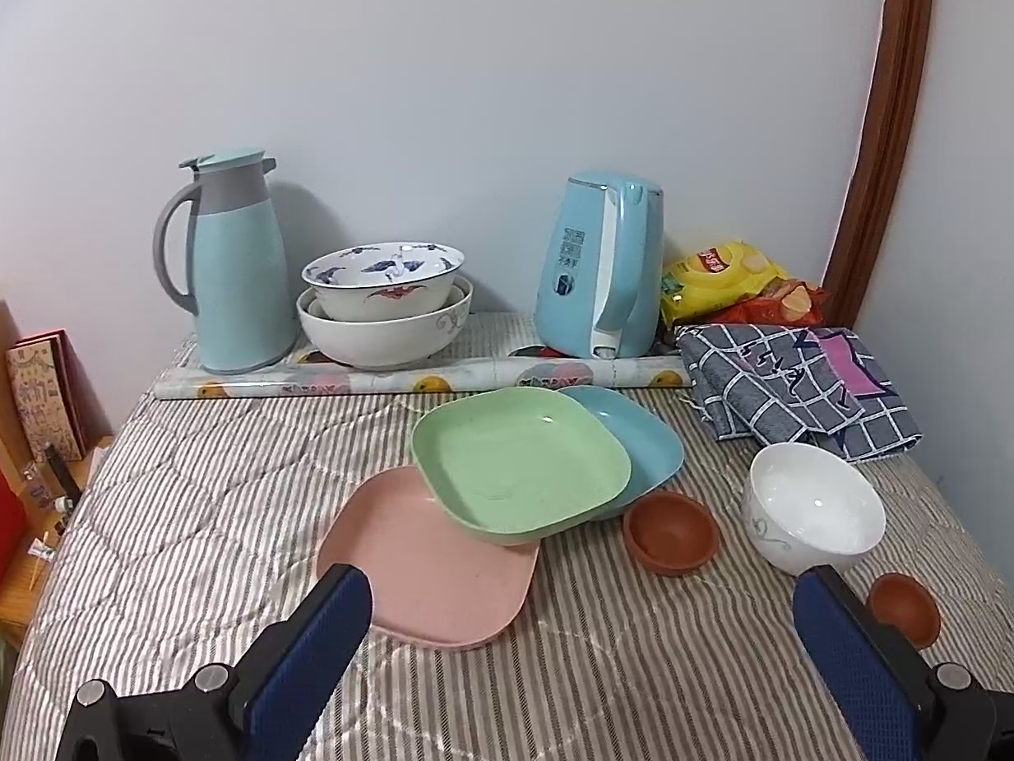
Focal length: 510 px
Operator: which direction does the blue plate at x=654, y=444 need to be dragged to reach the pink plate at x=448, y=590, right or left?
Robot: left
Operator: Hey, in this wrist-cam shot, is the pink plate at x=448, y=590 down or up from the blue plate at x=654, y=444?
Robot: down
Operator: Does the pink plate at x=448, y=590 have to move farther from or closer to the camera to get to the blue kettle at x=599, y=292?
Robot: farther
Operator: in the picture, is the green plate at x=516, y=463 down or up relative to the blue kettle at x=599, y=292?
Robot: down
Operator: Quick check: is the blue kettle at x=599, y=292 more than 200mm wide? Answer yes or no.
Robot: no
